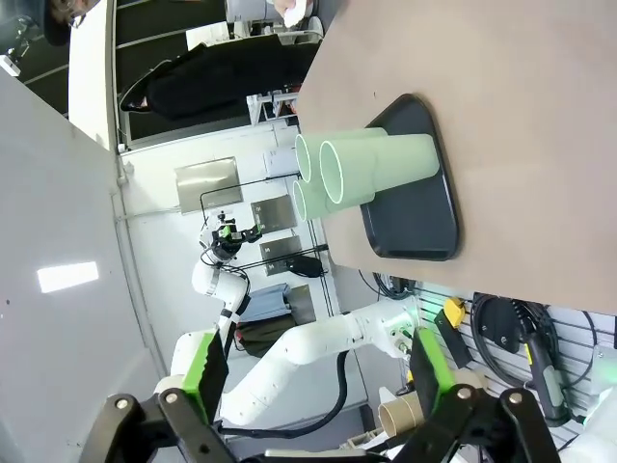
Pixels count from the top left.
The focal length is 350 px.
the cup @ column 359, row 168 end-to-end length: 17.1 cm
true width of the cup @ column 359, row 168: 7.2 cm
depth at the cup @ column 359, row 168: 42.9 cm
